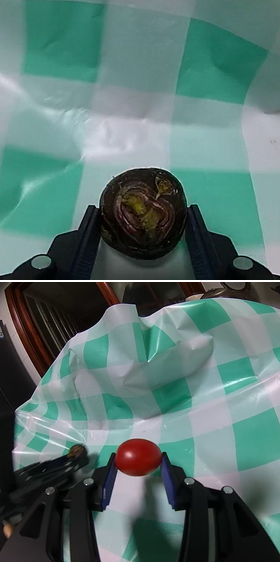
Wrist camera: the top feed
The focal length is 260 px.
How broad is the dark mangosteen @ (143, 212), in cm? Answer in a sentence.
I'd say 3.8 cm.
